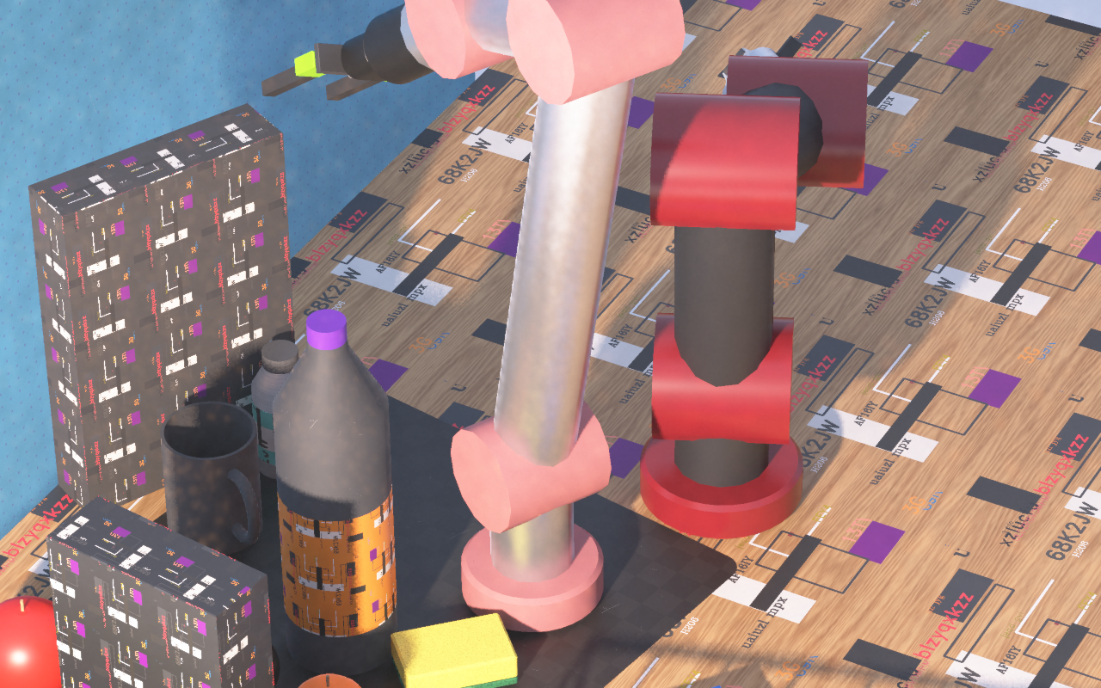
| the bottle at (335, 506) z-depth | 3.14 meters |
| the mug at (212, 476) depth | 3.31 meters |
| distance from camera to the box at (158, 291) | 3.32 meters |
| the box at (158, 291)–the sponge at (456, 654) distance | 0.38 meters |
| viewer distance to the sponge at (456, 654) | 3.22 meters |
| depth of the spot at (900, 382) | 3.54 meters |
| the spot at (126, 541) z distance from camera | 3.01 meters |
